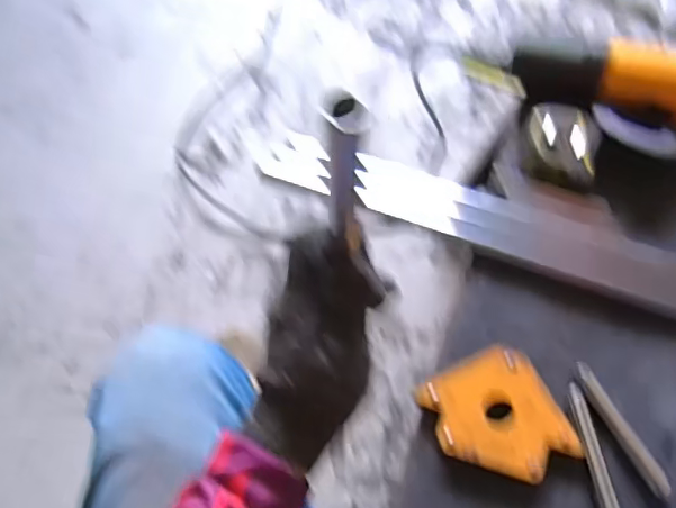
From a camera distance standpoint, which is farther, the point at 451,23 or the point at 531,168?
the point at 451,23

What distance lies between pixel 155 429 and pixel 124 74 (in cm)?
92.4

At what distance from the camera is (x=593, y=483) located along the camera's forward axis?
0.550m

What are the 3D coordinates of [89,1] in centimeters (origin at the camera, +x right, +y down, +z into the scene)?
(-48.0, -48.8, 126.6)

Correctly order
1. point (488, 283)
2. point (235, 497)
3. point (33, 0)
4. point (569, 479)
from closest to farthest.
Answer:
point (235, 497), point (569, 479), point (488, 283), point (33, 0)

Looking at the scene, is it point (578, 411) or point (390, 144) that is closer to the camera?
point (578, 411)

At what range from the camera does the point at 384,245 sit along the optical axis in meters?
1.081

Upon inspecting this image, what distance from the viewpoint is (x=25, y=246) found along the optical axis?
110.0 centimetres

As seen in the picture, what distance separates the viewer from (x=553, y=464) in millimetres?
561

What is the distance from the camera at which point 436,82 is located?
1203 mm

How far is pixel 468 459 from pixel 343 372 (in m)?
0.232

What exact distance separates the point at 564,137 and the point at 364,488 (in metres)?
0.575

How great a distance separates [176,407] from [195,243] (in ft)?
2.050

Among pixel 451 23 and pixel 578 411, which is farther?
pixel 451 23

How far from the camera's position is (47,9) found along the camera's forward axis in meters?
1.264

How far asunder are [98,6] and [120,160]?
343 mm

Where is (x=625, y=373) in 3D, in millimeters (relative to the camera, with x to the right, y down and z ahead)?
(277, 115, 610)

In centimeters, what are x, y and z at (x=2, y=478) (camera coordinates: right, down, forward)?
(-49.9, 33.4, 95.5)

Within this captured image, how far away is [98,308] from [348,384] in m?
0.783

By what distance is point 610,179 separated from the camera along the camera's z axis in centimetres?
67.1

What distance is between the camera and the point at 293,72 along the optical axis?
1224 millimetres

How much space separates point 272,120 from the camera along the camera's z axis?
1.186 m

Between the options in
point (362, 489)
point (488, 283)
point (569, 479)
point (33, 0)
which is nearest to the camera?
point (569, 479)
